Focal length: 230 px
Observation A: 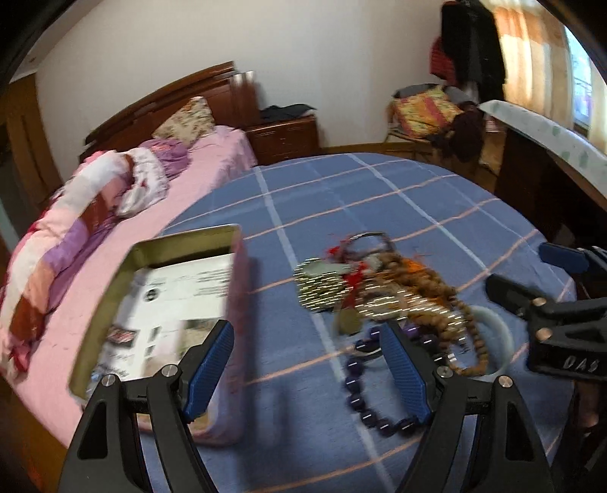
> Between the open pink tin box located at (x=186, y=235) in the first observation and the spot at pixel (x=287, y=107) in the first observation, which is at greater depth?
the spot at pixel (x=287, y=107) in the first observation
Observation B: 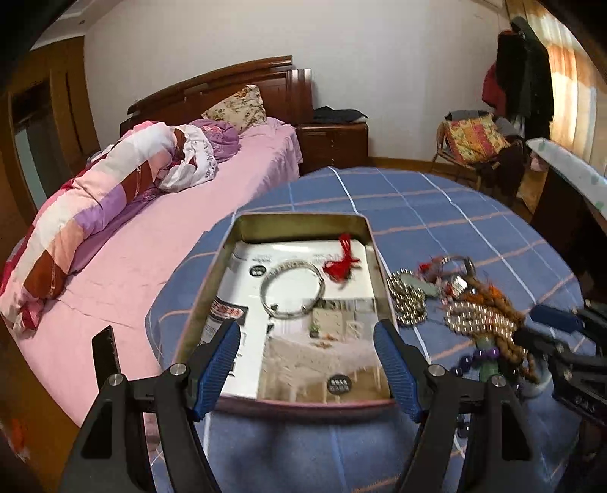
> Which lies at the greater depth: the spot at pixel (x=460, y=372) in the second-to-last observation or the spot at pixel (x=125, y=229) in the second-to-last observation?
the spot at pixel (x=125, y=229) in the second-to-last observation
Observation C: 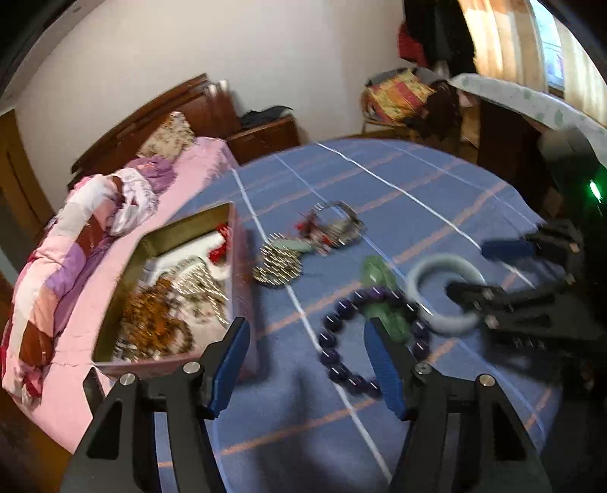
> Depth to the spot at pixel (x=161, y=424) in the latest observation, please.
12.5 cm
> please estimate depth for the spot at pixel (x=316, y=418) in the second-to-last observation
14.1 cm
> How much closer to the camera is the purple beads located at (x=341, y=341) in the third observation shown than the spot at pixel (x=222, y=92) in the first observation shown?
121.1 cm
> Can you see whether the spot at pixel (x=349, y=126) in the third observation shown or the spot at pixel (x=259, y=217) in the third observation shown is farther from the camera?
the spot at pixel (x=349, y=126) in the third observation shown
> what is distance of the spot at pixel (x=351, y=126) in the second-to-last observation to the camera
149.4 cm
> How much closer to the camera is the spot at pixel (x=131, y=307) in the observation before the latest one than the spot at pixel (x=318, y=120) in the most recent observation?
149.0 cm
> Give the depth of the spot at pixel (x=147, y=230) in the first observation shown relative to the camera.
65.9 cm
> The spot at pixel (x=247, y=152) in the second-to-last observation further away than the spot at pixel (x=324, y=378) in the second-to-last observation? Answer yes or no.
yes
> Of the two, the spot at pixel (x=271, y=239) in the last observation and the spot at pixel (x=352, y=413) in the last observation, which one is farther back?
the spot at pixel (x=271, y=239) in the last observation
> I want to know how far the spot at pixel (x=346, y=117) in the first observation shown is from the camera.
182.9 cm
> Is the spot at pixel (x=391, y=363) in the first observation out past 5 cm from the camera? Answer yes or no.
yes
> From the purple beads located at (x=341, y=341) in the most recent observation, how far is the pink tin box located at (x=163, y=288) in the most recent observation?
18.7 cm
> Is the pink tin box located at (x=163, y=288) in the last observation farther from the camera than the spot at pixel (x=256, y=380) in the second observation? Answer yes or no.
yes
